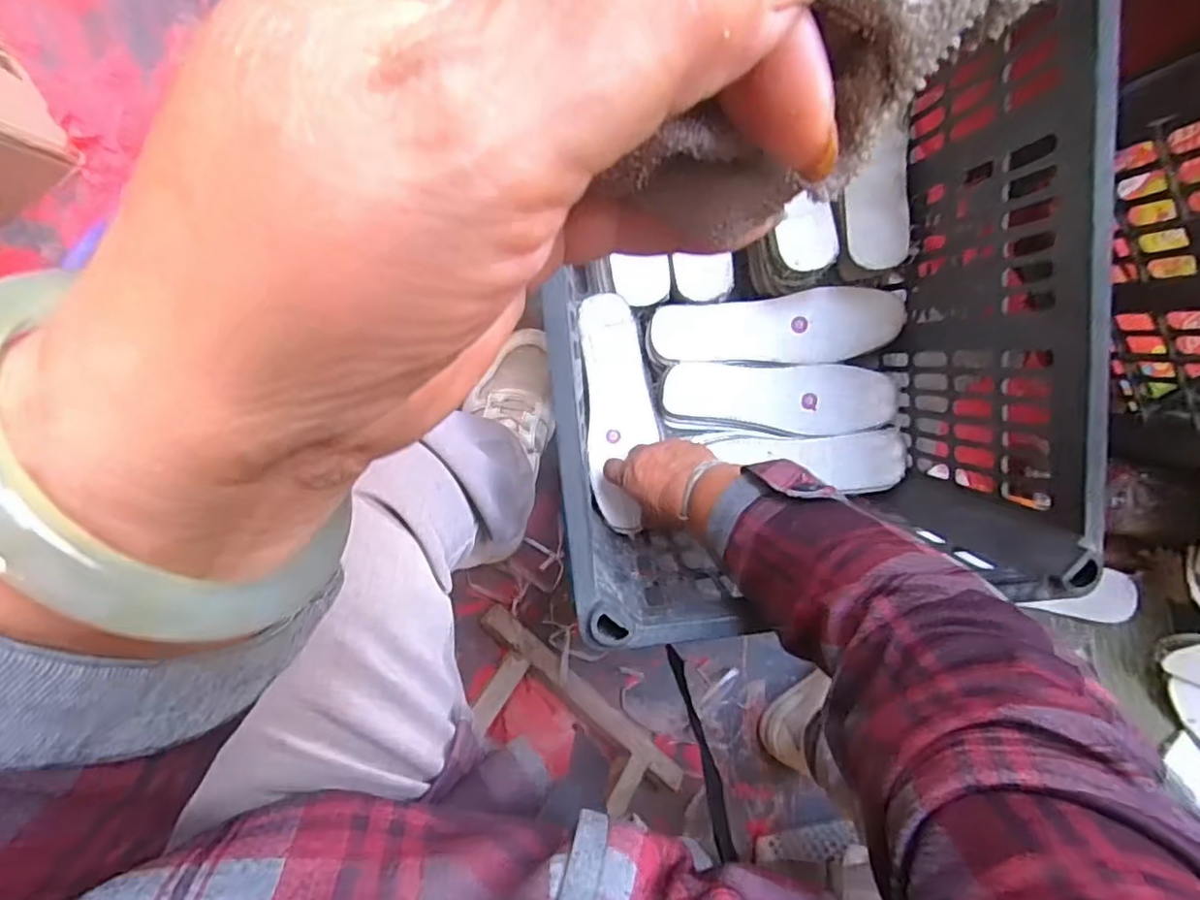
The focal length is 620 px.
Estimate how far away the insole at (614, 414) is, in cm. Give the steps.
Opposite edges: (614, 293), (630, 535)
Physical size ≈ 23.1 cm
Size in the image = √((630 − 614)² + (535 − 293)²) = 243 px
Depth = focal length × physical size ÷ size in the image = 620 × 23.1 ÷ 243 = 58.9 cm
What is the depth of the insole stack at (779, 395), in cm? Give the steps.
Opposite edges: (660, 399), (897, 402)
Physical size ≈ 23.7 cm
Size in the image = √((897 − 660)² + (402 − 399)²) = 237 px
Depth = focal length × physical size ÷ size in the image = 620 × 23.7 ÷ 237 = 62.0 cm
